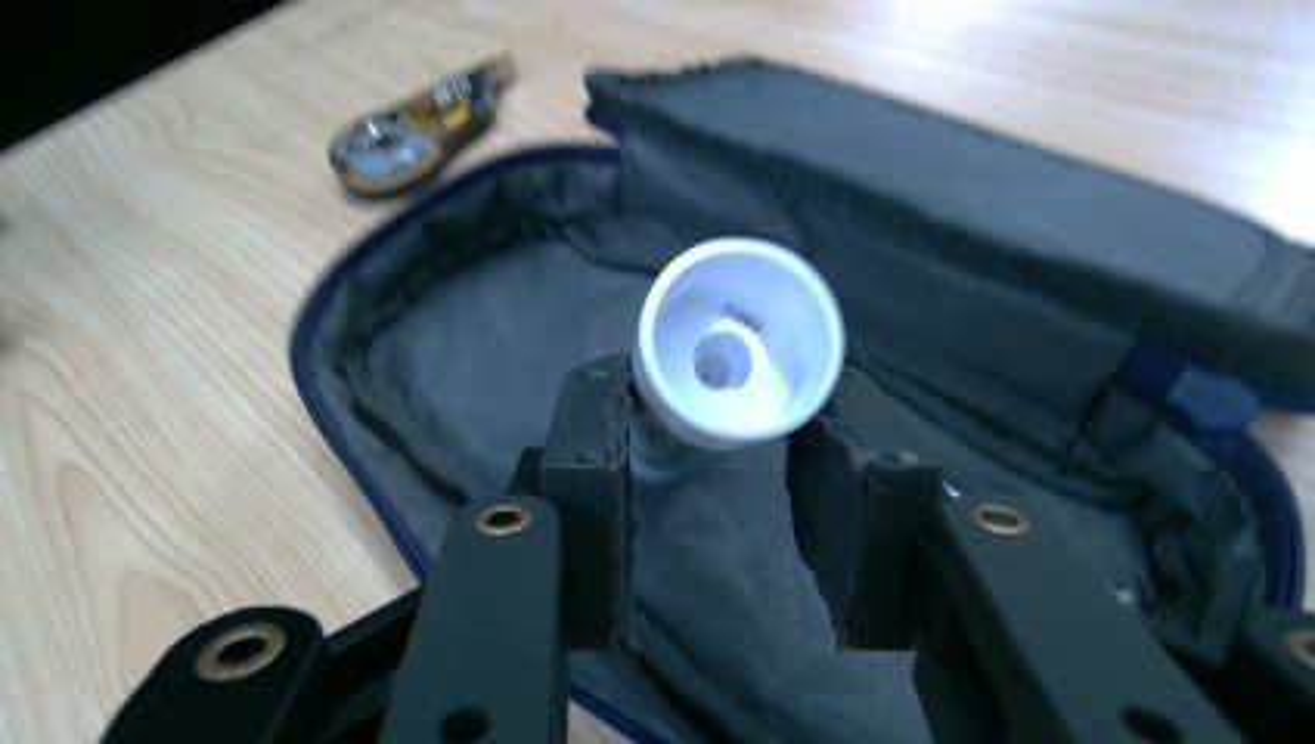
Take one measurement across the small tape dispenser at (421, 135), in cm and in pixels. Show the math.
True span: about 7.8 cm
Edge pixels: (336, 175), (499, 100)
Span in pixels = sqrt((499 - 336)^2 + (175 - 100)^2) = 179 px
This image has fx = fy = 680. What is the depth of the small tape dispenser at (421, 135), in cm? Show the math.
Distance from the camera = focal length * true span / span in pixels = 680 * 7.8 / 179 = 29.6 cm
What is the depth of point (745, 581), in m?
0.15
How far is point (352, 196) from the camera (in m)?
0.28
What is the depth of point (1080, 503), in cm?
14.7
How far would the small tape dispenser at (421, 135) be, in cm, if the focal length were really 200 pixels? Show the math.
Distance from the camera = focal length * true span / span in pixels = 200 * 7.8 / 179 = 8.7 cm
